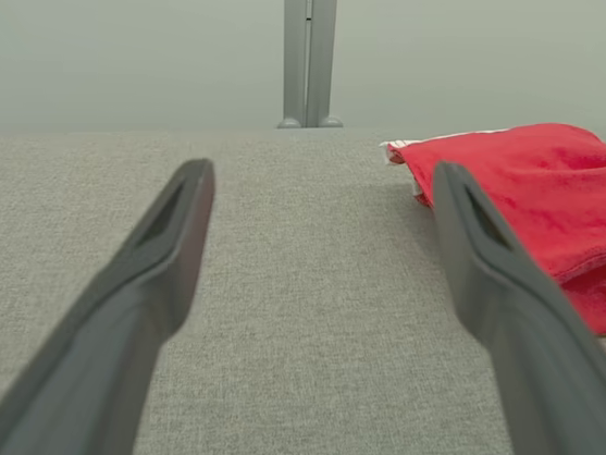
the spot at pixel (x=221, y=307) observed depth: 30 cm
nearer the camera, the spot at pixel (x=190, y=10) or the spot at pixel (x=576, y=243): the spot at pixel (x=576, y=243)
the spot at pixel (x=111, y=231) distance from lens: 34 cm
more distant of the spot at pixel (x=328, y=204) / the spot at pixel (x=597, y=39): the spot at pixel (x=597, y=39)
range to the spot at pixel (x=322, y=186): 40 cm
